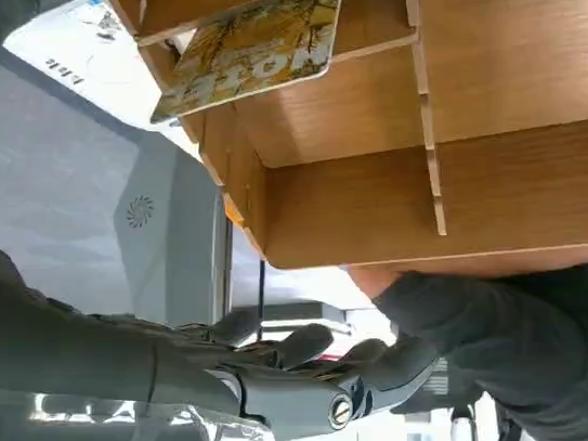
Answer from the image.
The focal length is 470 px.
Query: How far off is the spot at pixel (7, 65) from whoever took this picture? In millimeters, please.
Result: 1355 millimeters.
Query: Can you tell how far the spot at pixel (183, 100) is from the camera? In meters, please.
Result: 0.126 meters.
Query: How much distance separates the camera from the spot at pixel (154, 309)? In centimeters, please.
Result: 122.1 centimeters.
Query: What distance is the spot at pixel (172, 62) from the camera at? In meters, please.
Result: 0.183 meters.
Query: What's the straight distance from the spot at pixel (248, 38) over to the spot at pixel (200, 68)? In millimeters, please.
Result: 16 millimeters.
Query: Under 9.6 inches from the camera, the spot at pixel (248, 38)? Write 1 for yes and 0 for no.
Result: 1
